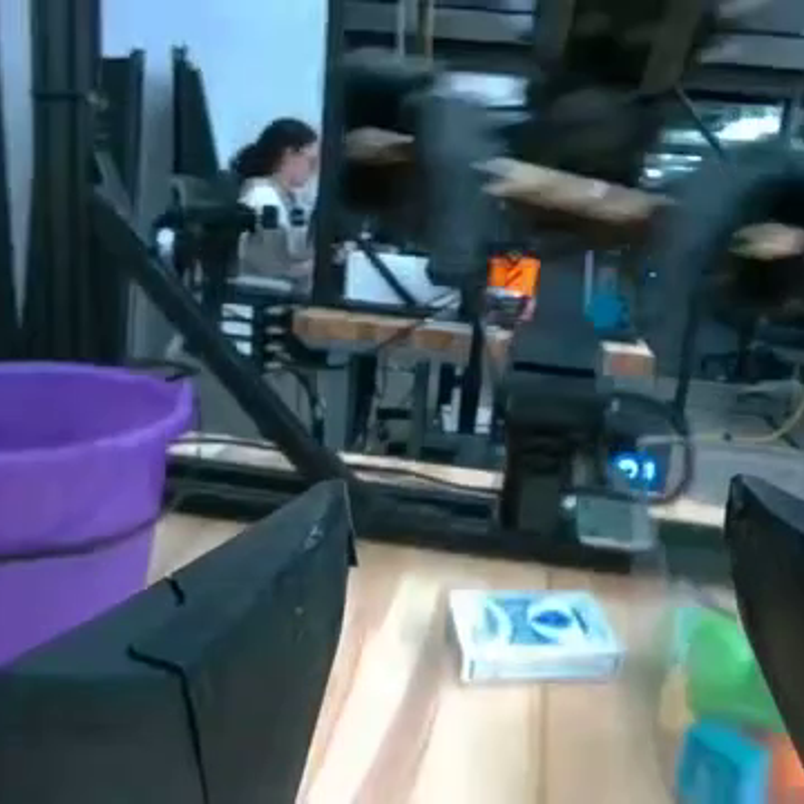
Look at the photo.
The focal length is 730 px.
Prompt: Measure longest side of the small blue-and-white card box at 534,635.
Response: 9 centimetres

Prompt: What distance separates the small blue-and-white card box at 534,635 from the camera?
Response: 41 centimetres

